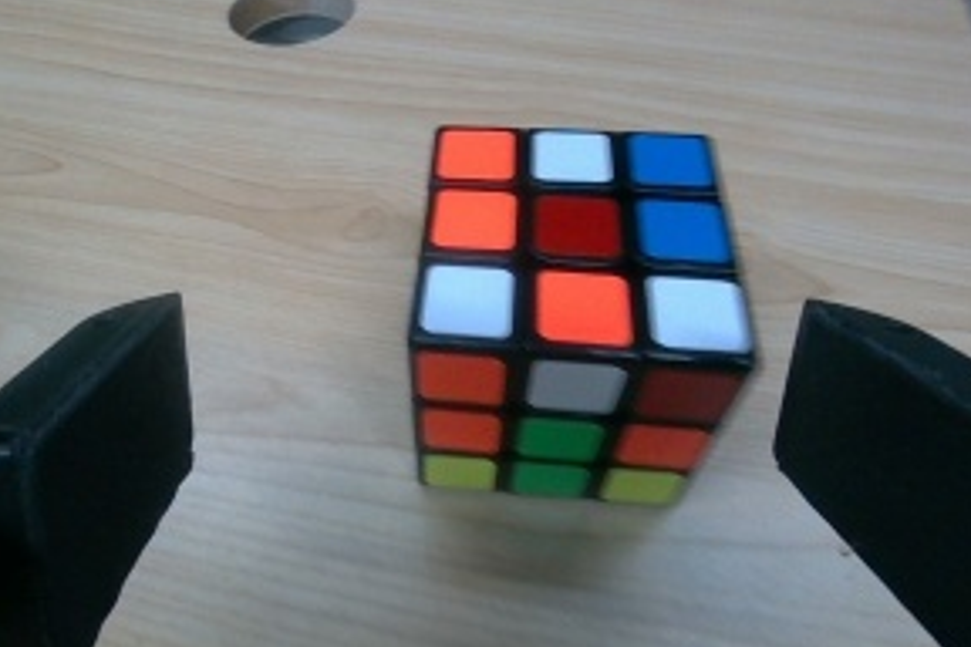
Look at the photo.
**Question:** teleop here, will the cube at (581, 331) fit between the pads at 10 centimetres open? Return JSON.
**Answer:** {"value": true}

